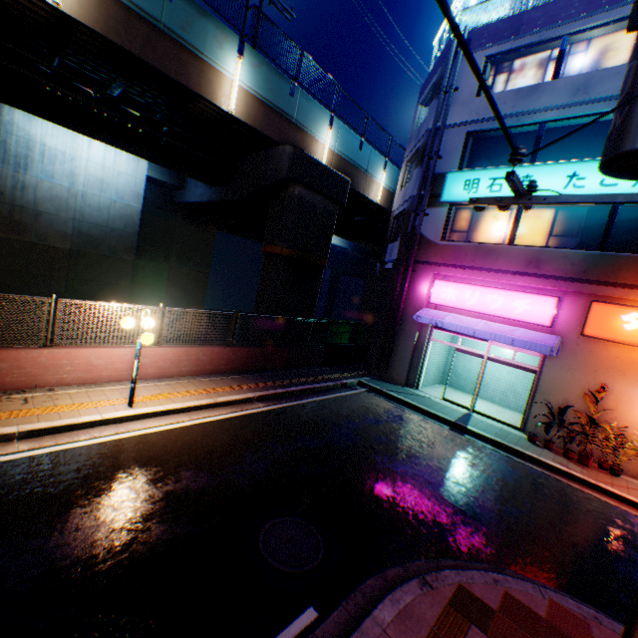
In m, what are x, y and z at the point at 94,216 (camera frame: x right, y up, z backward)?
(-11.80, 5.37, -16.75)

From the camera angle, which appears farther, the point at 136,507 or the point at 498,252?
the point at 498,252

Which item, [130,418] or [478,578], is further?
[130,418]

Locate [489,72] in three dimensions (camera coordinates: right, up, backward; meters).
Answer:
(7.29, 10.53, -13.61)

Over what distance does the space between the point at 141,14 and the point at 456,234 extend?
1333 cm

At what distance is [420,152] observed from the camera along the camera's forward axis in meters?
15.2

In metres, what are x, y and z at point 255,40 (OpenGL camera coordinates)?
(-2.33, 10.26, -11.74)

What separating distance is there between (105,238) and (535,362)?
22.4 meters

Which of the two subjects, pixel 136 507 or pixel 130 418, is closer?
pixel 136 507

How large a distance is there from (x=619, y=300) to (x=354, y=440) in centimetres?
964

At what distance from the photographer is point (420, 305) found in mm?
14445

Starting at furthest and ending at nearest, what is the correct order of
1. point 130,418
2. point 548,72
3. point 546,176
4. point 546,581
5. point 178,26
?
1. point 548,72
2. point 546,176
3. point 178,26
4. point 130,418
5. point 546,581

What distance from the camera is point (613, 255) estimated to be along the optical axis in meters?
10.2

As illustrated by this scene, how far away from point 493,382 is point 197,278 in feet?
66.7

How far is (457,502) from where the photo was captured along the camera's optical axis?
702cm

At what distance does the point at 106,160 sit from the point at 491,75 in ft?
61.6

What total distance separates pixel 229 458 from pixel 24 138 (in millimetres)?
17468

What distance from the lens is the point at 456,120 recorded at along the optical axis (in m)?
13.8

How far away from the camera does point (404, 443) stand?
30.9 feet

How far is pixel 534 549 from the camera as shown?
6.05 metres

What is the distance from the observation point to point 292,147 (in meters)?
13.4

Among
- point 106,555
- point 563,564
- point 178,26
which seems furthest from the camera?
point 178,26

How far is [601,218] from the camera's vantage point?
10953 millimetres
